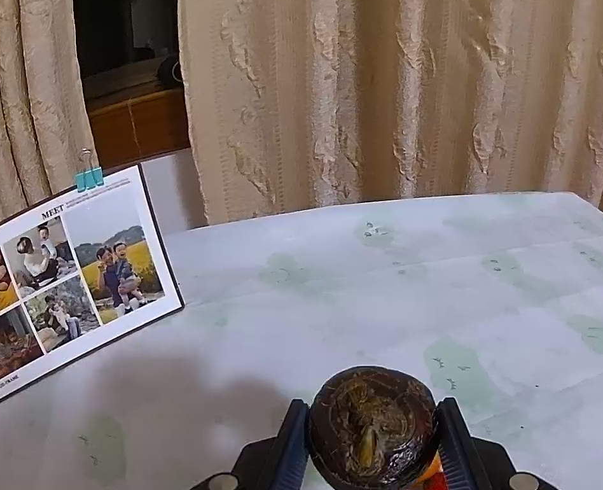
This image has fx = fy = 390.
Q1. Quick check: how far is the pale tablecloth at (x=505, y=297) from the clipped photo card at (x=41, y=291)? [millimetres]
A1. The estimated distance from the clipped photo card at (x=41, y=291) to the pale tablecloth at (x=505, y=297) is 431 millimetres.

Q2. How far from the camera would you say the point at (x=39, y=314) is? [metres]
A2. From where the picture was taken, the point at (x=39, y=314) is about 0.297 metres away.

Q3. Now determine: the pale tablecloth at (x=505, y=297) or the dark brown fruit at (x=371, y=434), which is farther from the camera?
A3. In this photo, of the pale tablecloth at (x=505, y=297) and the dark brown fruit at (x=371, y=434), the more distant one is the pale tablecloth.

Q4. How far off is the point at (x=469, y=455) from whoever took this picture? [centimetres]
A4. Measured from the camera, the point at (x=469, y=455) is 7.3 centimetres away.

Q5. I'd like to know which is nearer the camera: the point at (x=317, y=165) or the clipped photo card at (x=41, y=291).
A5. Of the two, the point at (x=317, y=165) and the clipped photo card at (x=41, y=291), the one nearest the camera is the clipped photo card at (x=41, y=291).

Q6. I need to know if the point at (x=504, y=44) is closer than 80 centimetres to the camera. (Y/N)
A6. Y

